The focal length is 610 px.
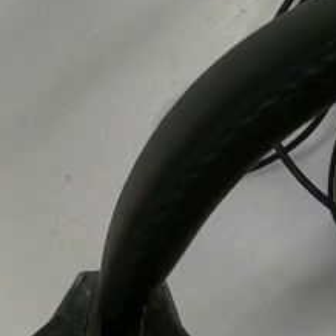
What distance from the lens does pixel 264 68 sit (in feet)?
0.323

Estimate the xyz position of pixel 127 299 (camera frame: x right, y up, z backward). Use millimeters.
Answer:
(-7, -24, -108)

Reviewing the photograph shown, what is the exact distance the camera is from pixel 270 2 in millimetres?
289

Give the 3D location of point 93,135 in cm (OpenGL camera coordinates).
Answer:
(-3.9, 1.7, -31.4)

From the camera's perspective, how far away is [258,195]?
0.304 meters

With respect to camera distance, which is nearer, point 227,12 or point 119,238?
point 119,238

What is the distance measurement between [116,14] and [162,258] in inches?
8.61

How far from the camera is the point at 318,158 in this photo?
0.971 ft

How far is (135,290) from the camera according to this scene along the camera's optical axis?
4.23 inches

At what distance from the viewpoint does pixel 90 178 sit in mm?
318

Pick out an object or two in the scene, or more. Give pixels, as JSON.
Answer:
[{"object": "stitched band", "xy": [268, 82]}]

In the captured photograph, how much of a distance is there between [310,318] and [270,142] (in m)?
0.233

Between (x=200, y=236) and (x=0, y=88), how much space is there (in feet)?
0.427

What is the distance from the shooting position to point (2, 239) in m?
0.332

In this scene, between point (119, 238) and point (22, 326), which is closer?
point (119, 238)

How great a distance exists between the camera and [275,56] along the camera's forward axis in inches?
3.90

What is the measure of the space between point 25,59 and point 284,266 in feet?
0.556
